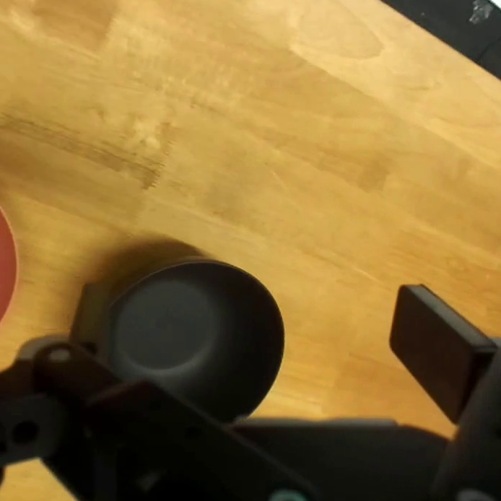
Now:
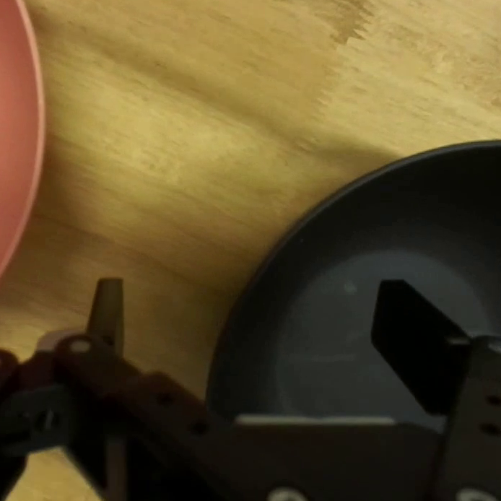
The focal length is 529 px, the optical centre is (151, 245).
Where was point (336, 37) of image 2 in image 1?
[142, 186]
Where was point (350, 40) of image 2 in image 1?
[149, 187]
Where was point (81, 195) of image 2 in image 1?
[21, 263]
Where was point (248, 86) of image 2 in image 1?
[102, 210]
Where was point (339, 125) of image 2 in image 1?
[145, 225]
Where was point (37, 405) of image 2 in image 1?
on the gripper
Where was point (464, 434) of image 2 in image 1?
on the gripper
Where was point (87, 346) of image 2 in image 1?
on the gripper
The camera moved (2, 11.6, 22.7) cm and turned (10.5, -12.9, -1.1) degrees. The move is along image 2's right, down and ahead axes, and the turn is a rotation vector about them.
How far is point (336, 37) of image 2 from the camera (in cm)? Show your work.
Same point in image 1: (142, 186)
Lens distortion: small
Corrected for the turn = (142, 186) rotated by (-10.5, 12.9, 1.1) degrees = (263, 284)
Shift in y = 284 - 37 = 247 px
Pixels from centre = 284 - 245 = 39 px
Depth = (focal length * move down - pixels from centre * move ahead) / shift = (529 * 11.6 - 39 * 22.7) / 247 = (6136.4 - 885.3) / 247 = 5251.1 / 247 = 21.3 cm
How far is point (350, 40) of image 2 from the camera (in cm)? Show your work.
Same point in image 1: (149, 187)
Lens distortion: small
Corrected for the turn = (149, 187) rotated by (-10.5, 12.9, 1.1) degrees = (270, 286)
Shift in y = 286 - 40 = 246 px
Pixels from centre = 286 - 245 = 41 px
Depth = (focal length * move down - pixels from centre * move ahead) / shift = (529 * 11.6 - 41 * 22.7) / 246 = (6136.4 - 930.7) / 246 = 5205.7 / 246 = 21.2 cm
